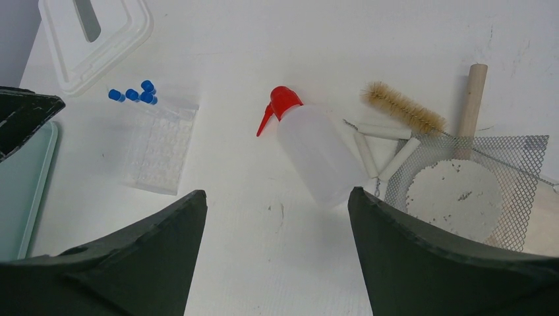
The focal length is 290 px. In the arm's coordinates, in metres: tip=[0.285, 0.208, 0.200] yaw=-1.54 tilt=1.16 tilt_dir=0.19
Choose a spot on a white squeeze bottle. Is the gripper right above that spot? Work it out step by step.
White squeeze bottle: at (327, 164)
Spot straight below the gripper: (337, 215)
Gap right in the picture ≈ 0.001 m
Gap up in the picture ≈ 0.046 m
Picture right, in the arm's axes = (cos(yaw), sin(yaw)) = (cos(-1.54), sin(-1.54)) = (0.031, -1.000)
Picture up, in the arm's axes = (-sin(yaw), cos(yaw)) = (1.000, 0.031)
Move = gap right × picture right + gap up × picture up = 0.001 × (0.031, -1.000) + 0.046 × (1.000, 0.031) = (0.046, 0.000) m
New position = tip + move = (0.285, 0.208) + (0.046, 0.000) = (0.331, 0.208) m
Distance to move = √(0.046² + 0.000²) = 0.046 m
Lined up (within 0.02 m)? 0.046 ≥ 0.02, so no
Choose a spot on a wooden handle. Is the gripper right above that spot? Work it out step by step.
Wooden handle: at (478, 69)
Spot straight below the gripper: (337, 215)
Gap right in the picture ≈ 0.146 m
Gap up in the picture ≈ 0.132 m
Picture right, in the arm's axes = (cos(yaw), sin(yaw)) = (cos(-1.54), sin(-1.54)) = (0.031, -1.000)
Picture up, in the arm's axes = (-sin(yaw), cos(yaw)) = (1.000, 0.031)
Move = gap right × picture right + gap up × picture up = 0.146 × (0.031, -1.000) + 0.132 × (1.000, 0.031) = (0.137, -0.142) m
New position = tip + move = (0.285, 0.208) + (0.137, -0.142) = (0.422, 0.066) m
Distance to move = √(0.137² + (-0.142)²) = 0.197 m
Lined up (within 0.02 m)? 0.197 ≥ 0.02, so no
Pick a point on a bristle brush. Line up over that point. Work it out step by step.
Bristle brush: at (383, 98)
Spot straight below the gripper: (337, 215)
Gap right in the picture ≈ 0.059 m
Gap up in the picture ≈ 0.123 m
Picture right, in the arm's axes = (cos(yaw), sin(yaw)) = (cos(-1.54), sin(-1.54)) = (0.031, -1.000)
Picture up, in the arm's axes = (-sin(yaw), cos(yaw)) = (1.000, 0.031)
Move = gap right × picture right + gap up × picture up = 0.059 × (0.031, -1.000) + 0.123 × (1.000, 0.031) = (0.125, -0.055) m
New position = tip + move = (0.285, 0.208) + (0.125, -0.055) = (0.410, 0.153) m
Distance to move = √(0.125² + (-0.055)²) = 0.137 m
Lined up to begin with (within 0.02 m)? 0.137 ≥ 0.02, so no
